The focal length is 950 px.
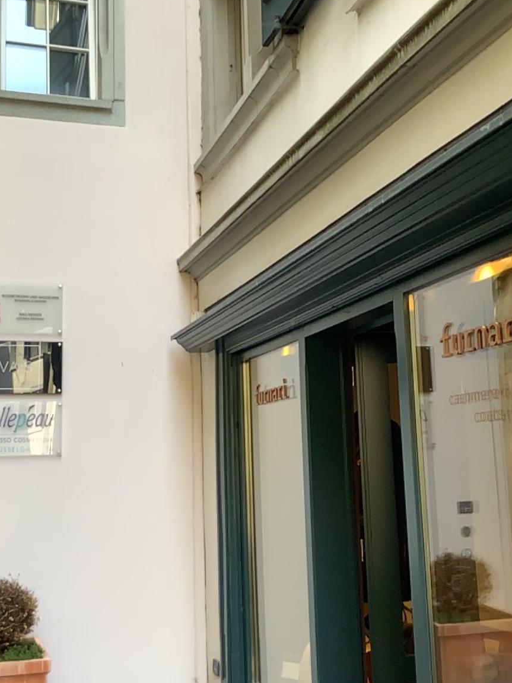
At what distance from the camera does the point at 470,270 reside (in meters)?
2.96

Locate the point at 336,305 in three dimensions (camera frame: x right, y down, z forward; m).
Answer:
(0.32, -0.14, 3.75)

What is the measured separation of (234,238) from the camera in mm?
4857

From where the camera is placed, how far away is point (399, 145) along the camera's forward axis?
10.2ft

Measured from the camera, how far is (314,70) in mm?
3978

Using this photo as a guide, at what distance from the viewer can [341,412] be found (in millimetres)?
4251

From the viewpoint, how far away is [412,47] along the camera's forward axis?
2.82 metres

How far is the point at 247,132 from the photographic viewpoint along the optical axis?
490 centimetres

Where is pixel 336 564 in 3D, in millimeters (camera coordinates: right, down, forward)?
(349, 957, 4119)

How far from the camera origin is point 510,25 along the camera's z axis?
2.52 m

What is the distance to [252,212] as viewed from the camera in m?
4.39
